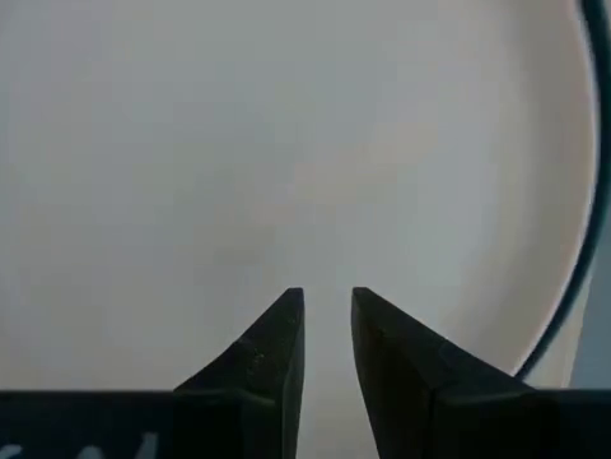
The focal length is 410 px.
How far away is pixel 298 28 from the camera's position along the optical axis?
0.187 meters

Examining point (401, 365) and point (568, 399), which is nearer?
point (568, 399)

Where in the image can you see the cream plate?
[270,128]

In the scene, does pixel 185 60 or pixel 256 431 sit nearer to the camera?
pixel 256 431

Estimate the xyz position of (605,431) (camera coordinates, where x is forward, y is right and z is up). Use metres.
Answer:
(0.037, 0.026, -0.018)

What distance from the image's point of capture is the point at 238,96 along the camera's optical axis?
0.185 m

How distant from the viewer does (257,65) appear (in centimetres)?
18.5

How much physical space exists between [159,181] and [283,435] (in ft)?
0.434

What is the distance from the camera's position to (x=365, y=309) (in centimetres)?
9.3

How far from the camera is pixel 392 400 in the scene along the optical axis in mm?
79

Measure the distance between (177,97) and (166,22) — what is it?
3.1 cm

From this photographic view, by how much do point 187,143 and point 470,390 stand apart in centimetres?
15.5

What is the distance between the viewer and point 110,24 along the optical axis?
166 mm

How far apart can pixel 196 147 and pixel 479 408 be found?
159 millimetres

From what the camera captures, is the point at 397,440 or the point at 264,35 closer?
the point at 397,440

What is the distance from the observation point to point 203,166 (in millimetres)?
182

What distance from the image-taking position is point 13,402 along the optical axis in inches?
1.35

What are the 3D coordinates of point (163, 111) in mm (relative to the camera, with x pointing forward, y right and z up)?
(176, -61, 51)
